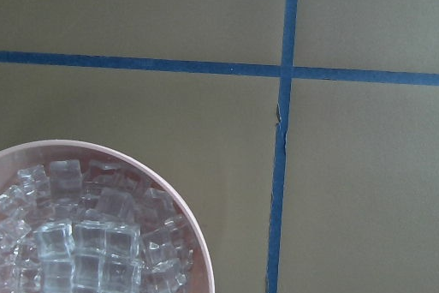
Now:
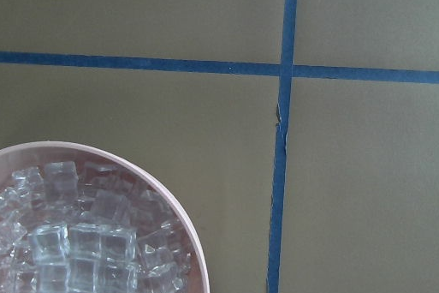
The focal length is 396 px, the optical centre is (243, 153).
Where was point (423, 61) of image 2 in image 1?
[418, 63]
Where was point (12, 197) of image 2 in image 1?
[17, 195]
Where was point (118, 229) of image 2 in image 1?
[122, 226]
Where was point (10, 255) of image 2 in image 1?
[14, 253]
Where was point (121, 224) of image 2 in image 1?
[126, 221]
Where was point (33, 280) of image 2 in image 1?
[37, 277]
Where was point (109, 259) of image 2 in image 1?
[113, 255]
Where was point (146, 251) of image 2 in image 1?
[151, 247]
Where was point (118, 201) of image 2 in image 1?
[123, 199]
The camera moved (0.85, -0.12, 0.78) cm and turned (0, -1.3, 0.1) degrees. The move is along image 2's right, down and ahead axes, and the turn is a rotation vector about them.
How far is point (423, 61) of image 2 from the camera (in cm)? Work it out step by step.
Match in image 1: (418, 63)
Lens distortion: small
Corrected for the turn = (418, 63) rotated by (0, 1.3, -0.1) degrees = (429, 62)
Parallax in x = 429 − 423 = 6 px, too small to triangulate
Depth by eye ≈ 32.9 cm
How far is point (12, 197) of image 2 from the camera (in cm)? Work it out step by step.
Match in image 1: (17, 195)
Lens distortion: small
Corrected for the turn = (17, 195) rotated by (0, 1.3, -0.1) degrees = (29, 195)
Parallax in x = 29 − 12 = 17 px
Pixels from centre = 29 − 243 = -214 px
Depth = (focal length × move right − pixels from centre × move ahead) / parallax = (396 × 0.85 − (-214) × 0.78) / 17 = (336.6 − (-166.92)) / 17 = 503.52 / 17 = 29.6 cm
